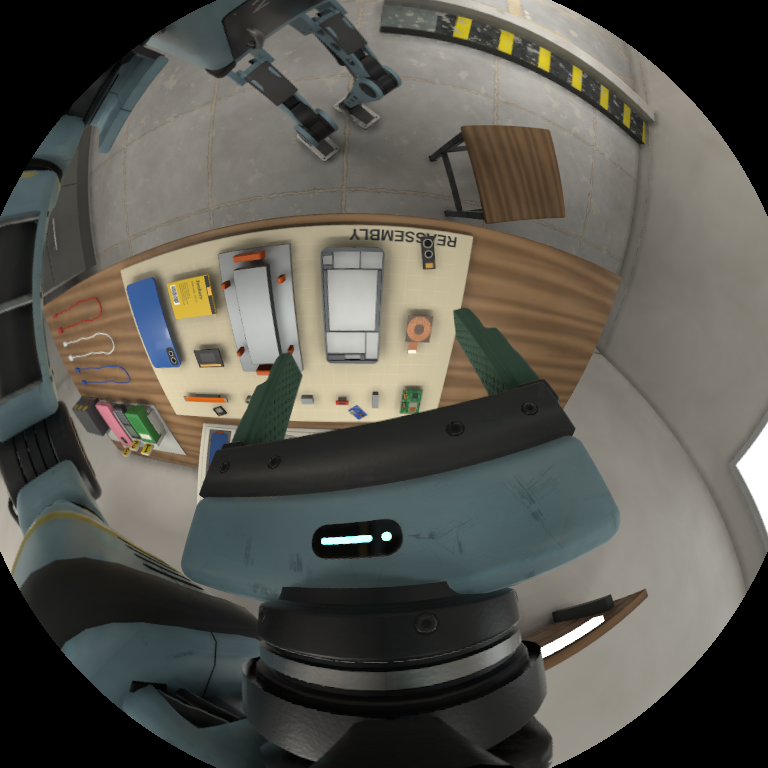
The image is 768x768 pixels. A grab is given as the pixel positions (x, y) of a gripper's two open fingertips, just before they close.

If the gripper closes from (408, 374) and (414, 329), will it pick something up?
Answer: No

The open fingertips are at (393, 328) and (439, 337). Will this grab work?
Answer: Yes

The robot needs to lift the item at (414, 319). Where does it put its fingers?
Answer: [[397, 330], [435, 332]]

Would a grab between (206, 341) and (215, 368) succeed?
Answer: Yes

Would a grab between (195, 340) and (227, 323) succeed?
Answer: No

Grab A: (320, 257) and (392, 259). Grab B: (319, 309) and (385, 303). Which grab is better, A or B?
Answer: B

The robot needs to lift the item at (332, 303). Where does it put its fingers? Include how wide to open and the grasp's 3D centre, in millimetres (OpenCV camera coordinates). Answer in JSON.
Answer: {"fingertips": [[319, 306], [386, 306]], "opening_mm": 90, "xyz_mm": [-41, -103, 320]}

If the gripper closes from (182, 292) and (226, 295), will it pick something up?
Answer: No

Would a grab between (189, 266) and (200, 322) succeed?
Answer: Yes

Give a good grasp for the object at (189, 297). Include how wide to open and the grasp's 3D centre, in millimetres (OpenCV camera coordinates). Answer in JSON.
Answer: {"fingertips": [[189, 269], [200, 320]], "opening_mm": 81, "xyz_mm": [-277, -129, 280]}

